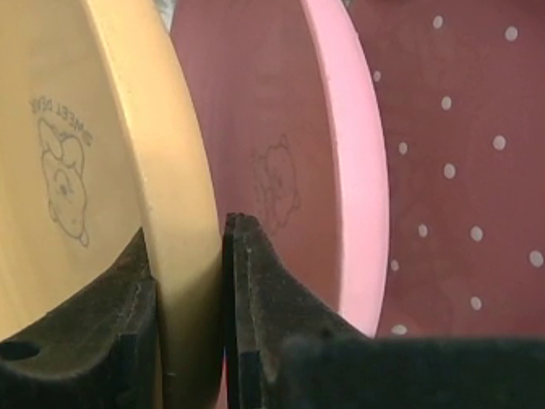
Along the camera's viewing axis, the point at <25, 336> is 81 mm out.
Depth-wise, of the plain pink plate located at <278, 111> and the pale yellow plate located at <18, 111>, the nearer is the pale yellow plate.
In this image, the point at <466, 241> is behind the point at <169, 90> by roughly 187 mm.
